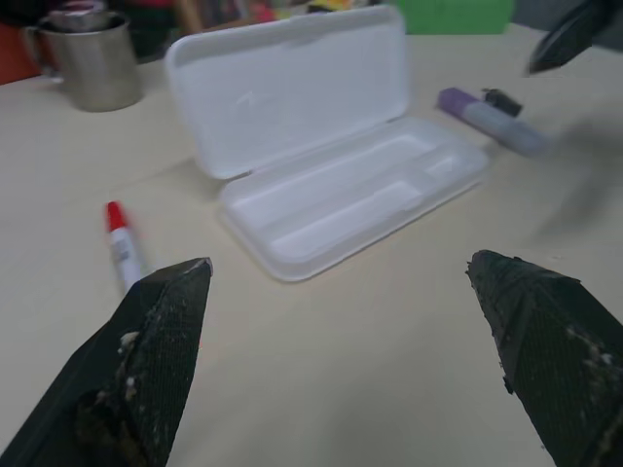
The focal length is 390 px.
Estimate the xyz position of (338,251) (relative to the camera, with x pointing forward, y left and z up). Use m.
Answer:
(0.231, -0.016, -0.010)

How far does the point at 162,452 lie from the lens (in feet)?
0.222

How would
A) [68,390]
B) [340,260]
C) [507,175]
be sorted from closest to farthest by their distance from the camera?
[68,390] → [340,260] → [507,175]

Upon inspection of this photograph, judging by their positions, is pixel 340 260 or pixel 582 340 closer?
pixel 582 340

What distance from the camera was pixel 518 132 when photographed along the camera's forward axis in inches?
13.38

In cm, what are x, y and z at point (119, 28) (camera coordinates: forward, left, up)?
(34.2, 17.4, 18.8)

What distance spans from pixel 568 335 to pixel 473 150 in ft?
0.961

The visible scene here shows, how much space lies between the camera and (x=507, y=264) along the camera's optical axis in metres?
0.088

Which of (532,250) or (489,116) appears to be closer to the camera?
(532,250)

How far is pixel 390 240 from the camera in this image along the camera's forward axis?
242 millimetres

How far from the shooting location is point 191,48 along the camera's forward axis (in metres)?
0.230

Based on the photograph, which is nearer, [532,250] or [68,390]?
[68,390]

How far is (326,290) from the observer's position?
0.214m

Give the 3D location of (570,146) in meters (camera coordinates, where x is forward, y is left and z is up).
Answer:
(0.339, -0.232, 0.080)

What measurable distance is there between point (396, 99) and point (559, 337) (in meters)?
0.318

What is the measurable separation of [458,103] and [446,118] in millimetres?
20

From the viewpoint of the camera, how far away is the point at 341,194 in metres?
0.275

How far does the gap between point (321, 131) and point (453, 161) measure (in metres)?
0.110

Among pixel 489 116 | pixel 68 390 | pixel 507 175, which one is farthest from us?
pixel 489 116

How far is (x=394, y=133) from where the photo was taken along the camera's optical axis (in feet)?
1.102

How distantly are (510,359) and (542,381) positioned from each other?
11mm

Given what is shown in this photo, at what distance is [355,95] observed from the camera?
32.0cm

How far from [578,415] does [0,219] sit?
1.046 feet
